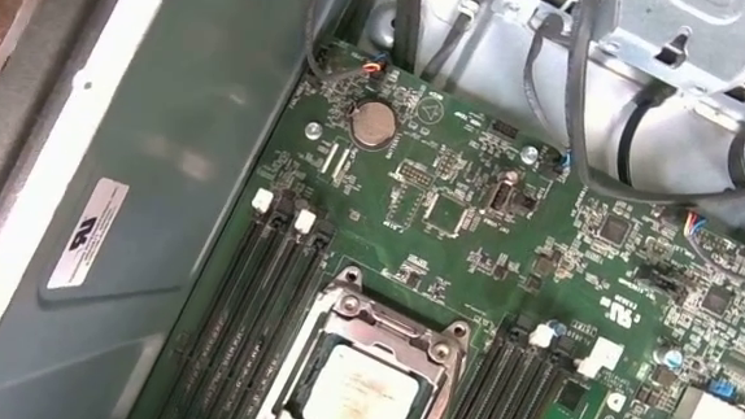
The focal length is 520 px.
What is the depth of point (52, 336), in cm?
13.8
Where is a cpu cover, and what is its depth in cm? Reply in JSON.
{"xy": [438, 357], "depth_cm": 23.1}
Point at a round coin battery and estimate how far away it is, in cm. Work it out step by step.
Location: (374, 123)
Opposite edges: (373, 100), (373, 148)
Span in pixels = 148 − 100 = 48 px
Actual span ≈ 2.2 cm
Depth = focal length × actual span / span in pixels = 520 × 2.2 / 48 = 23.8 cm
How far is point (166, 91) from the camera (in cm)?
13.3
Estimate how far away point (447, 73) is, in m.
0.25
